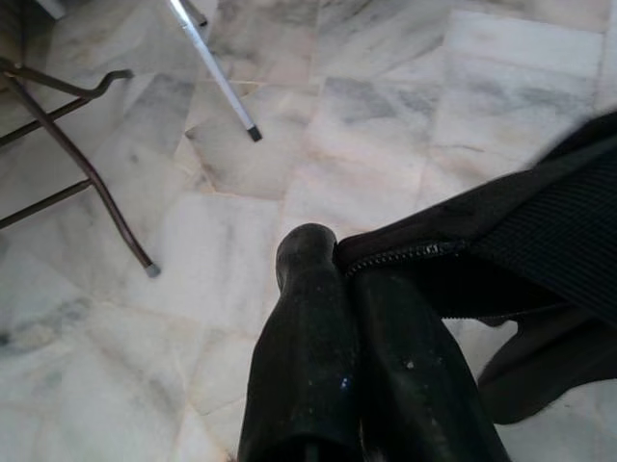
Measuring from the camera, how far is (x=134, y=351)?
32.14 inches

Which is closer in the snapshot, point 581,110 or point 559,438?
point 559,438

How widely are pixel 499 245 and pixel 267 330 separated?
42 millimetres

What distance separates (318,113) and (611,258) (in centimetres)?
87.2

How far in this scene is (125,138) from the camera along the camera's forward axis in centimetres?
100.5

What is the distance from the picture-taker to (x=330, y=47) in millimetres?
947

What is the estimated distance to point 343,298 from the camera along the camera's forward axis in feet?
0.224

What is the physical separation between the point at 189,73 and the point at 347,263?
42.96 inches

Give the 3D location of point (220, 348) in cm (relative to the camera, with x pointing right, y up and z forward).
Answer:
(-17.5, -23.5, 77.2)

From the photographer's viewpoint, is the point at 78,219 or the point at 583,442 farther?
the point at 78,219

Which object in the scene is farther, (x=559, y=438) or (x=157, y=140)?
(x=157, y=140)

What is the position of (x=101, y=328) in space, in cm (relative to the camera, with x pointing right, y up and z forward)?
(-45.3, -21.6, 85.2)

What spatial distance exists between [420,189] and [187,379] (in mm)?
598

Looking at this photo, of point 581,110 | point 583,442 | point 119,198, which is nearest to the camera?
point 583,442

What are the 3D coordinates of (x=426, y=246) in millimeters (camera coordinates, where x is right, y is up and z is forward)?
(22, -3, 73)

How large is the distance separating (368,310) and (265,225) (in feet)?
2.520

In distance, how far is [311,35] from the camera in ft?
3.203

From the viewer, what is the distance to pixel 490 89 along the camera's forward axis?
0.816 metres

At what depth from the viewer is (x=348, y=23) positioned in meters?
0.960

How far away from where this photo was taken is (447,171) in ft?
2.553

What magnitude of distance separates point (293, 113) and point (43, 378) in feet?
2.651

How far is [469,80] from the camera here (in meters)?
0.833

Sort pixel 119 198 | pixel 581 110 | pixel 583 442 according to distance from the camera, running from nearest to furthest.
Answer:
1. pixel 583 442
2. pixel 581 110
3. pixel 119 198
